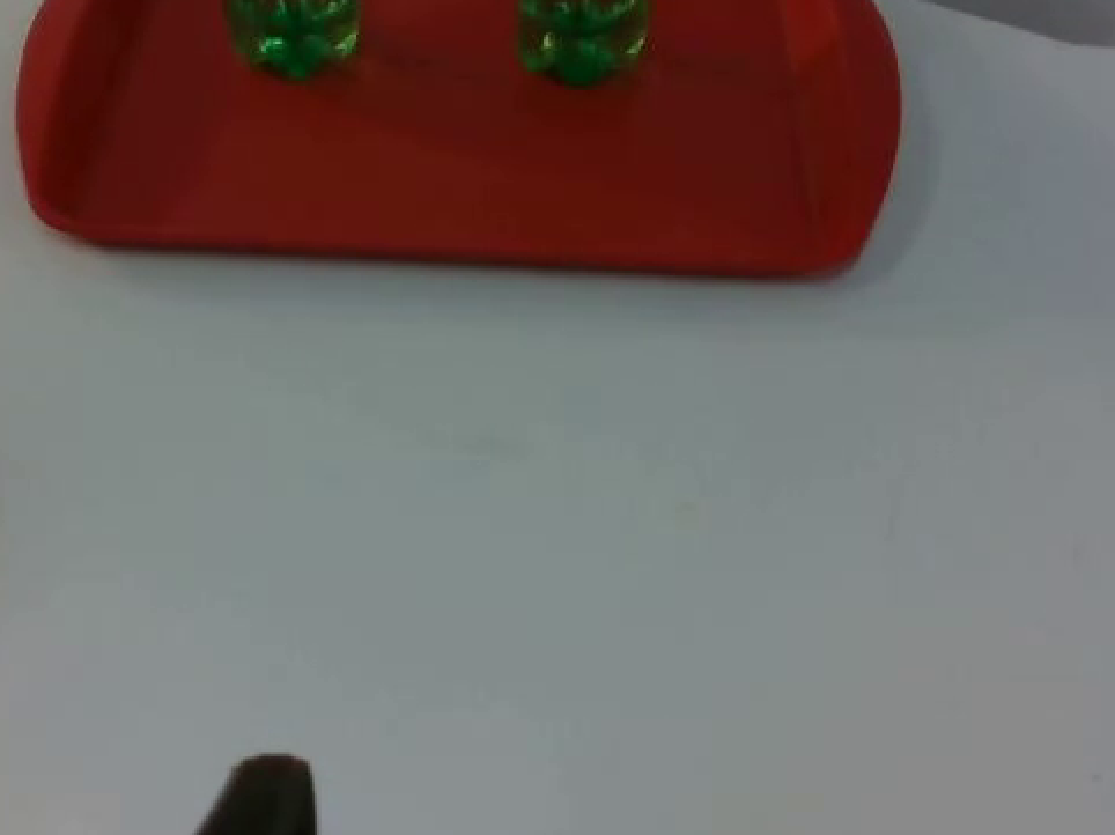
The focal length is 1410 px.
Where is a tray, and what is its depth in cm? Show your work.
Position in the image: (447, 170)
Edge pixels: (20, 75), (900, 109)
Span in pixels = sqrt((900 - 20)^2 + (109 - 75)^2) = 881 px
Real span: about 38.5 cm
Depth = focal length * real span / span in pixels = 1410 * 38.5 / 881 = 61.6 cm
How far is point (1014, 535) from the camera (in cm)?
48.8
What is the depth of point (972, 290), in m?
0.57
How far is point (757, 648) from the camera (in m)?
0.46
